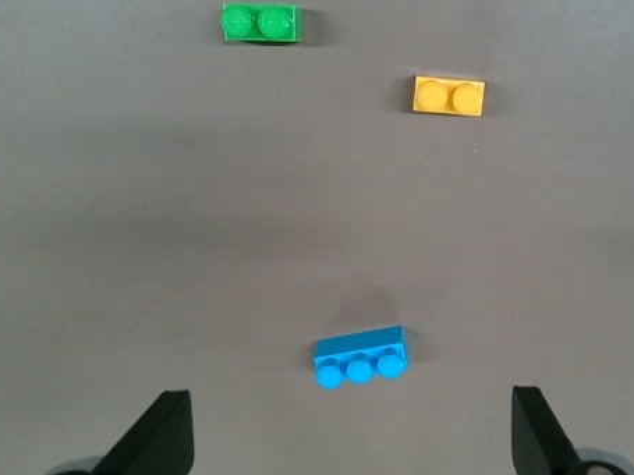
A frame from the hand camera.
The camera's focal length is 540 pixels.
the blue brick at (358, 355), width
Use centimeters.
Maybe 5 cm.
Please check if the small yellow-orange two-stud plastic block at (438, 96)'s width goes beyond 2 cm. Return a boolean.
True
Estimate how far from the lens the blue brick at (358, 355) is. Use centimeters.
Maybe 56 cm.
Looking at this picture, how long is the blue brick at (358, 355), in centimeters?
Somewhere around 10 cm.
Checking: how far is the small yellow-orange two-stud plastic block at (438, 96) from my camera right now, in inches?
Roughly 19 in.
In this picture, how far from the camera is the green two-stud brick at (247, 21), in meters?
Somewhere near 0.46 m.
